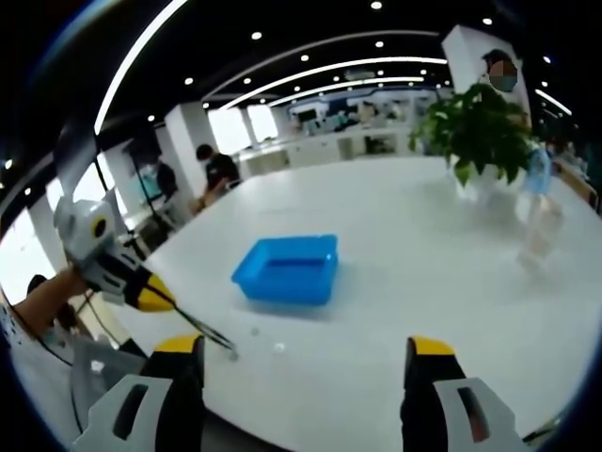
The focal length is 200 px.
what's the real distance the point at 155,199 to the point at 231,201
~120.1 centimeters
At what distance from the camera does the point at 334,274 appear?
I'd say 34.3 centimeters.
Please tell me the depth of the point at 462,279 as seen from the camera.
Approximately 25.2 centimeters.
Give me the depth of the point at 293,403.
Its depth is about 18.1 centimeters.
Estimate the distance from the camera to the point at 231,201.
Roughly 93.7 centimeters from the viewpoint.
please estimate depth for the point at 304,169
It's about 110.3 centimeters away.
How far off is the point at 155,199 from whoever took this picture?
Close to 149.5 centimeters.
